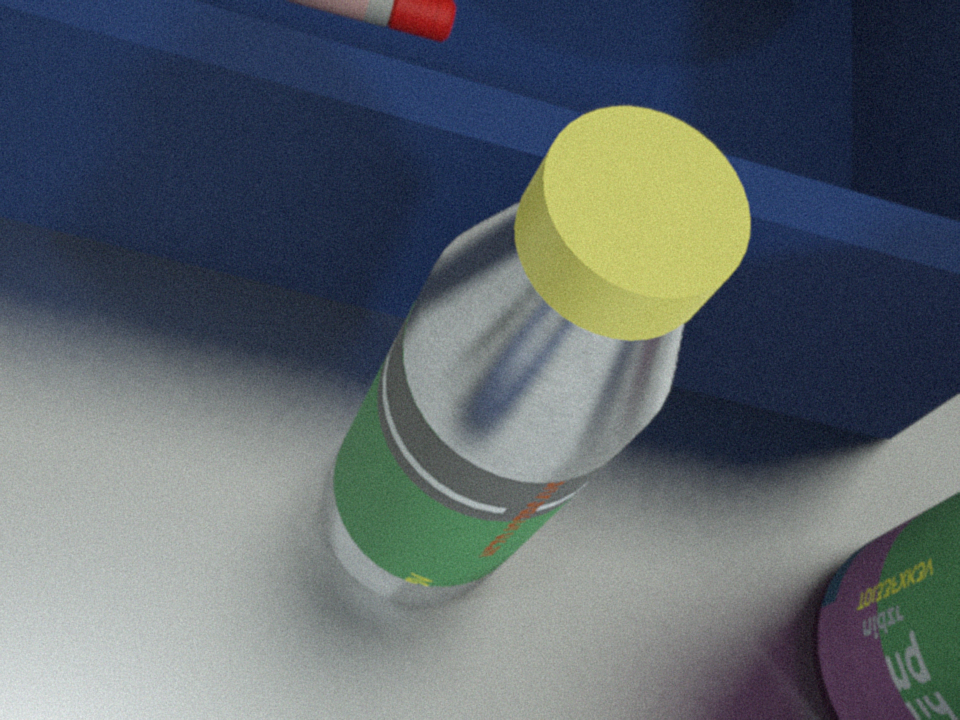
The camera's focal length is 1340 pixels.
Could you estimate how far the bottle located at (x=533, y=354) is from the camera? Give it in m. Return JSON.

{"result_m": 0.195}

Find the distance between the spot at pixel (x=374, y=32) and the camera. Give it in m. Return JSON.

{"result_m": 0.346}

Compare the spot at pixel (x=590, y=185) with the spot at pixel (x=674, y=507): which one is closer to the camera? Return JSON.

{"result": "spot at pixel (x=590, y=185)"}

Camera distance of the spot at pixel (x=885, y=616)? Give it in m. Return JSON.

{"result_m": 0.280}

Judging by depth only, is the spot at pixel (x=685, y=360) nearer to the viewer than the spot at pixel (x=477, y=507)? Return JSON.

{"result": false}

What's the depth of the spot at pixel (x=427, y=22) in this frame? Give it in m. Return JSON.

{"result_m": 0.294}

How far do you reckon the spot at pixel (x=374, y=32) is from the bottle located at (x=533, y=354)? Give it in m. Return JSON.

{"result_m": 0.176}

